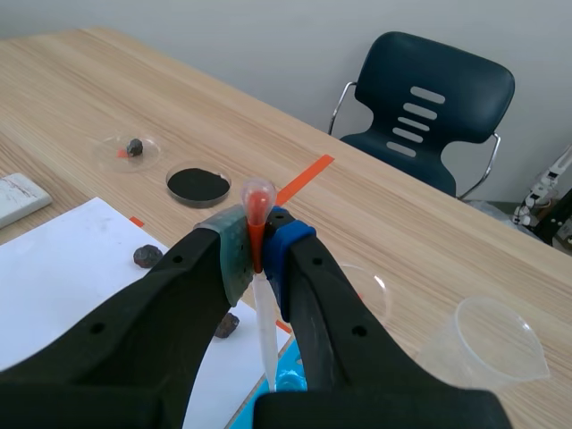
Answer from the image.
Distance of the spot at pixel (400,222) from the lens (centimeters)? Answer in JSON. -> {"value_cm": 51.5}
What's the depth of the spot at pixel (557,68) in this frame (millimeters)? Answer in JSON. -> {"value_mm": 1197}
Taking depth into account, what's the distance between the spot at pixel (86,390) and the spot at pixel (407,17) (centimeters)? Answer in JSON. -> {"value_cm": 125.9}
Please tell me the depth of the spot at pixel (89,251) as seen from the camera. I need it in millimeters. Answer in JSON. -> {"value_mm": 382}
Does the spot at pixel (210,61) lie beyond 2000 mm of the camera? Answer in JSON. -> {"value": false}
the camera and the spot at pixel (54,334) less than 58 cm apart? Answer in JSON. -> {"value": true}
